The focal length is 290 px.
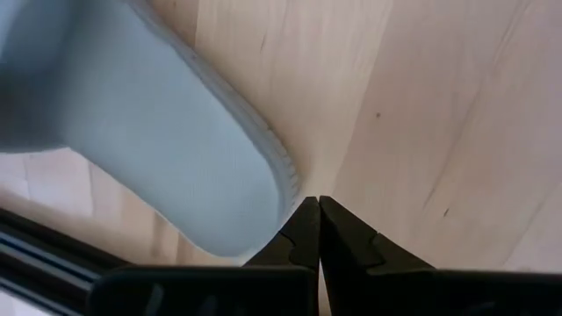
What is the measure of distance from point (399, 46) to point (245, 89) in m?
0.08

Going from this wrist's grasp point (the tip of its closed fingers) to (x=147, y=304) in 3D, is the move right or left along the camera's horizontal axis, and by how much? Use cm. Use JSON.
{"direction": "left", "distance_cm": 2.8}

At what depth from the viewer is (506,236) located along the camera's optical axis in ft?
0.47

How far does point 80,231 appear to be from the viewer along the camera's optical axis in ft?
0.76

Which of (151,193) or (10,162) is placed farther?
(10,162)

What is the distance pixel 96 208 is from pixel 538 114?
0.28m

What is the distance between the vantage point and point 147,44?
0.15 m

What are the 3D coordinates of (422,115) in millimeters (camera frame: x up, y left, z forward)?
(22, -67, 136)

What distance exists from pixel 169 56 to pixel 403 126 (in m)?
0.13

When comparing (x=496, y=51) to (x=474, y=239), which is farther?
(x=474, y=239)

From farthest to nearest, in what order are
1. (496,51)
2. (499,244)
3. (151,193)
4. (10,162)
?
(10,162), (151,193), (499,244), (496,51)

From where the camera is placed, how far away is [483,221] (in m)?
0.14

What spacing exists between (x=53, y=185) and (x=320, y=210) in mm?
234

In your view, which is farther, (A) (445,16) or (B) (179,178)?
(B) (179,178)

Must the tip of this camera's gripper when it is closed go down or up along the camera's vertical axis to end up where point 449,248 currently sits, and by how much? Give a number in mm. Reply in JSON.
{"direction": "down", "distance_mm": 29}

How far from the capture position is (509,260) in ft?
0.48

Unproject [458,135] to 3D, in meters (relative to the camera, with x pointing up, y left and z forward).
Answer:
(0.012, -0.084, 0.135)

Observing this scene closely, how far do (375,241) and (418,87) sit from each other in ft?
0.30

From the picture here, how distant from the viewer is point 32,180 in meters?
0.23

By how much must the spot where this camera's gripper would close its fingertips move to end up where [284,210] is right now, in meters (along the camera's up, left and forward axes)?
(-0.008, 0.010, 0.045)

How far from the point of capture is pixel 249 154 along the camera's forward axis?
0.15 meters

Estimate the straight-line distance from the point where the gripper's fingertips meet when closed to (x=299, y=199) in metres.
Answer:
0.06

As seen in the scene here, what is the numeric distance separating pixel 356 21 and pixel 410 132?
0.06 m

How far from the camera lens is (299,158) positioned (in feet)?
0.53

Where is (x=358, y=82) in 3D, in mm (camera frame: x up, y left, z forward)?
(38, -37, 139)

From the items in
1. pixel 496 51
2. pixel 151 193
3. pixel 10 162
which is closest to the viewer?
pixel 496 51

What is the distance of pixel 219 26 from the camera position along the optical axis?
149 millimetres
